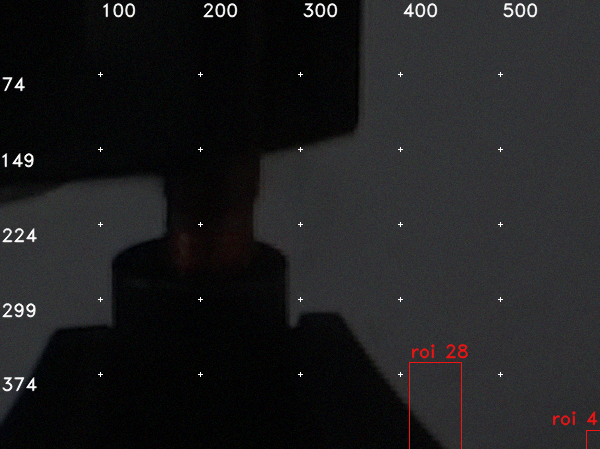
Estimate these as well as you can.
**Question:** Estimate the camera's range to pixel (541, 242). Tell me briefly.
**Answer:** Roughly 47.1 centimeters from the viewpoint.

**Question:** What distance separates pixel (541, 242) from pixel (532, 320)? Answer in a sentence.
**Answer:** They're about 3.8 centimeters apart.

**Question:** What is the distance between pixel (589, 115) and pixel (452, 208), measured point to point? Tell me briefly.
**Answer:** Straight line: 7.3 centimeters.

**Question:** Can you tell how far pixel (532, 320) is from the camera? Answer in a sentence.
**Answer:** I'd say 44.8 centimeters.

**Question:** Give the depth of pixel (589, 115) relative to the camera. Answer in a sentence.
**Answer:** Pixel (589, 115) sits about 50.7 centimeters away.

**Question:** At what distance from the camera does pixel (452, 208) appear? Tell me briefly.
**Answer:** 50.6 centimeters from the camera.

